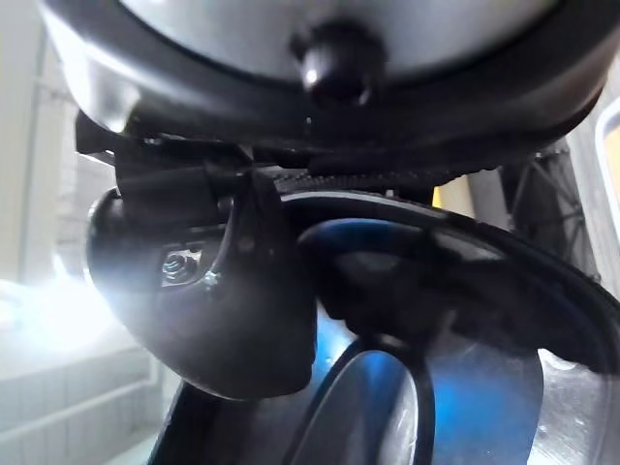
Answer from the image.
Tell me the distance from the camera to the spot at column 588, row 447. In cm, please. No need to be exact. 8 cm
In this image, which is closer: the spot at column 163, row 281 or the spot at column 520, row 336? the spot at column 163, row 281
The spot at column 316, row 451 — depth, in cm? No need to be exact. 13 cm
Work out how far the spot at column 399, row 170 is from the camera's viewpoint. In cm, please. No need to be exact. 6 cm
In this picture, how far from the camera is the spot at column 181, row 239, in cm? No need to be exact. 6 cm
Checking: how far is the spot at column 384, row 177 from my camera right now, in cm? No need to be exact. 7 cm
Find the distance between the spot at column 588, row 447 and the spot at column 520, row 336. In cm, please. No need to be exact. 3 cm
